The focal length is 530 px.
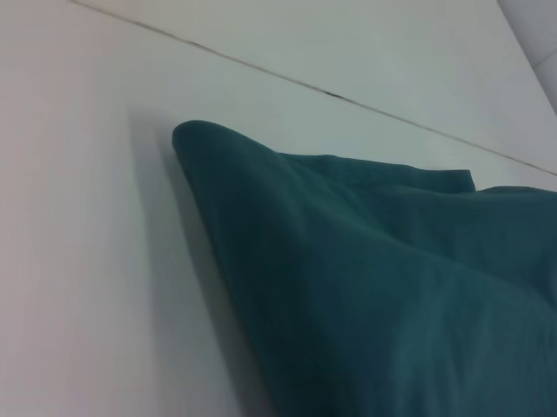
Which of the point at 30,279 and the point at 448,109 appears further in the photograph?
the point at 448,109

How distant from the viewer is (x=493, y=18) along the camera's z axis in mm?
733

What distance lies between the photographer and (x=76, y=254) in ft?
0.639

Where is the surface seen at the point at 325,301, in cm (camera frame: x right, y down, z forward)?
(2.0, 3.3, 19.8)

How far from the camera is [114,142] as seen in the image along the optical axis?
0.230 m

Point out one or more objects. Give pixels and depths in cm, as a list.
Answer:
- shirt (392, 287): 20.9 cm

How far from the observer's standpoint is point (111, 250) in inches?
8.05

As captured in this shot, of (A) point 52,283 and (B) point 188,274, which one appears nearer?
(A) point 52,283

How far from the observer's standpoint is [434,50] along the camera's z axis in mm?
528

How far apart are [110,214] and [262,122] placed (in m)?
0.119

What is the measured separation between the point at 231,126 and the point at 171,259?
9.4 cm

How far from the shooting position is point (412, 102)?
17.31 inches

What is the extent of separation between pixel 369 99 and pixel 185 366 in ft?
0.863

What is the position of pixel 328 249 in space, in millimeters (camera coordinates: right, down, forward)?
(22, 15, 208)

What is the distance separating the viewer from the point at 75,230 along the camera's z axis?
19.9 centimetres

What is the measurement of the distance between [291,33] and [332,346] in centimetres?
24.8

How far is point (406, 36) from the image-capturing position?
499 millimetres

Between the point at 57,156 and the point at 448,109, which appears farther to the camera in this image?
the point at 448,109
